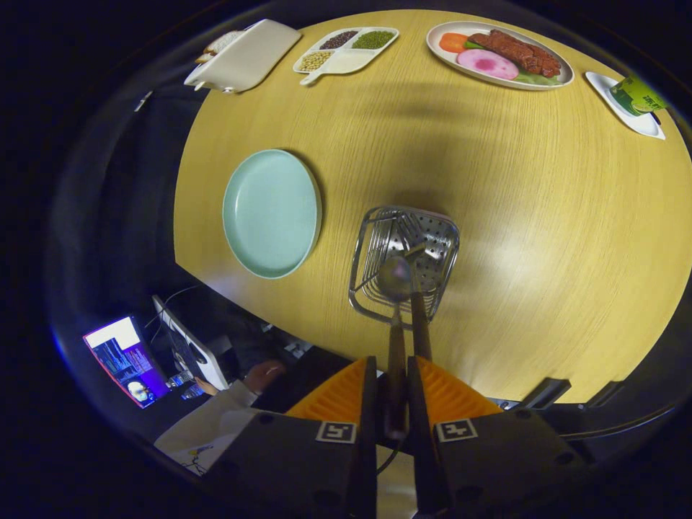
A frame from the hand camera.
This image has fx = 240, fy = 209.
Euclidean distance the pale green plate at x=272, y=213 to the spot at x=467, y=223: 10.4 inches
the pale green plate at x=272, y=213 distance from lens: 13.2 inches
viewer distance to the spot at x=331, y=157: 11.0 inches
